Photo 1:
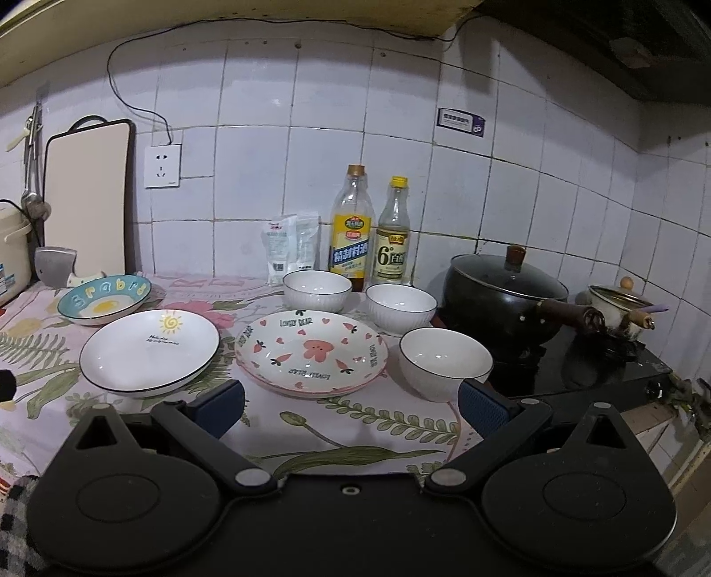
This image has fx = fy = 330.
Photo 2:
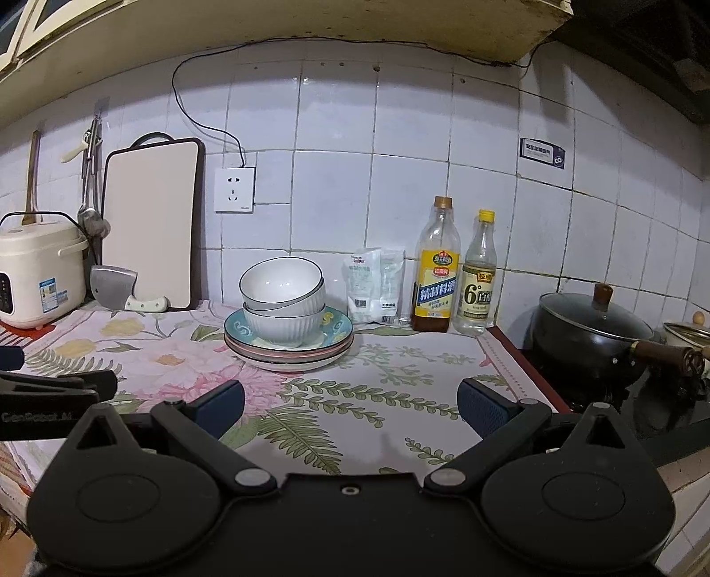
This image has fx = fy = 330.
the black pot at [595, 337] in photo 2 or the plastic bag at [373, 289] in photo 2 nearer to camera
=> the black pot
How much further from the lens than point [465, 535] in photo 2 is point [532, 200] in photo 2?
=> roughly 56.4 cm
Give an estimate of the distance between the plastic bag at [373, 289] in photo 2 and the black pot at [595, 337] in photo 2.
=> roughly 41.4 cm
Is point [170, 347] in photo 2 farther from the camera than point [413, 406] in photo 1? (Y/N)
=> Y
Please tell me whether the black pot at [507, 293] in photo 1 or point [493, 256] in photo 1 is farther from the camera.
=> point [493, 256] in photo 1
